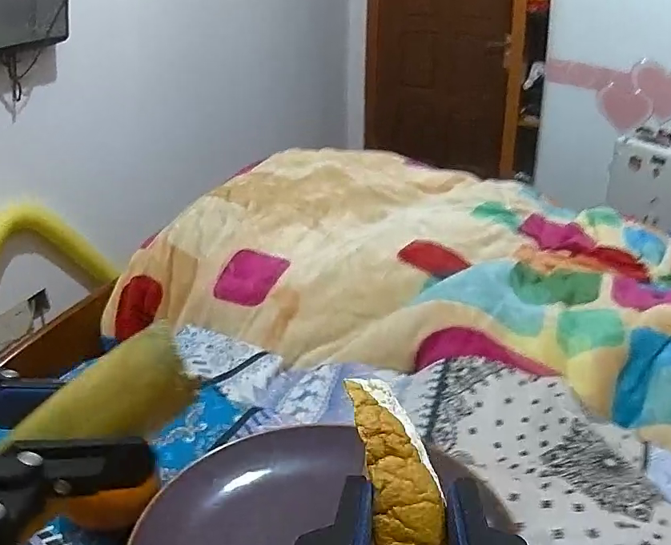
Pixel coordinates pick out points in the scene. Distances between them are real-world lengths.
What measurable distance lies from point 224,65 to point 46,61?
0.807 metres

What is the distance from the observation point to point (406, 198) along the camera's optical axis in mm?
866

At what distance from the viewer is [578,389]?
41.8 cm

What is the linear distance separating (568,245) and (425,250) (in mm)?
336

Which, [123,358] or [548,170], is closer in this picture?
[123,358]

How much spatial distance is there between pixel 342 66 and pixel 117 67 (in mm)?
1560

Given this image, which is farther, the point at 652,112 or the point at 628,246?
the point at 652,112

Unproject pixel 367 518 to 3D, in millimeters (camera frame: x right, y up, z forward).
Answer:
(6, -51, 94)

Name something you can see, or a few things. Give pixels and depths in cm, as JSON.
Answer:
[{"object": "melon wedge", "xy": [114, 388], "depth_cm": 15.3}]

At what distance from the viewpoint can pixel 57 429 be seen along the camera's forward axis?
143 mm

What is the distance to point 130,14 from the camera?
4.405 ft

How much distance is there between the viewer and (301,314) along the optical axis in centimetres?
55.6

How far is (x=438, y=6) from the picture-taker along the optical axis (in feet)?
7.716

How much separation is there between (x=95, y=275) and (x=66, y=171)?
1.106 ft

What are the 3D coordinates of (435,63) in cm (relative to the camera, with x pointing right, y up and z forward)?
(49.5, 114.9, 247.9)

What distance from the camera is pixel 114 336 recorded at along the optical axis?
2.366 feet

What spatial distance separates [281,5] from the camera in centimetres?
203.8

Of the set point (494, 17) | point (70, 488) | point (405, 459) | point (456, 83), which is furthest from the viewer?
point (456, 83)
